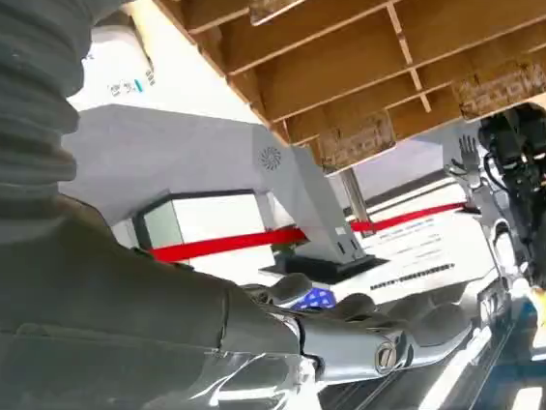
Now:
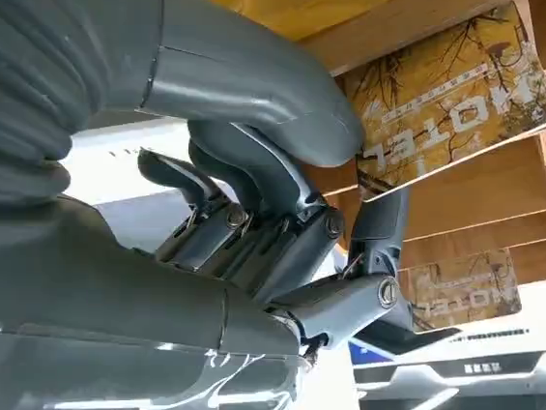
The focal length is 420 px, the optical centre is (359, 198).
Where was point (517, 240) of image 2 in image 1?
[391, 101]
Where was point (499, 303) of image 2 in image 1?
[381, 144]
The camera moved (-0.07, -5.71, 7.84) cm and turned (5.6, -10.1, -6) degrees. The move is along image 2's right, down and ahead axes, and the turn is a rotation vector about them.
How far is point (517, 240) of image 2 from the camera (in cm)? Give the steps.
In image 1: (391, 101)
Lens distortion: small
Corrected for the turn = (391, 101) rotated by (-5.6, 10.1, 6) degrees = (474, 149)
Disparity in y = 149 - 240 = -91 px
Pixels from centre = 149 - 198 = -49 px
Depth = (focal length × move down - pixels from centre × move ahead) / disparity = (420 × (-5.71) - (-49) × 7.84) / (-91) = (-2398.2 - (-384.16)) / (-91) = -2014.04 / (-91) = 22.1 cm
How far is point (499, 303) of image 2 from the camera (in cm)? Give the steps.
In image 1: (381, 144)
Lens distortion: small
Corrected for the turn = (381, 144) rotated by (-5.6, 10.1, 6) degrees = (460, 191)
Disparity in y = 191 - 303 = -112 px
Pixels from centre = 191 - 198 = -7 px
Depth = (focal length × move down - pixels from centre × move ahead) / disparity = (420 × (-5.71) - (-7) × 7.84) / (-112) = (-2398.2 - (-54.88)) / (-112) = -2343.32 / (-112) = 20.9 cm
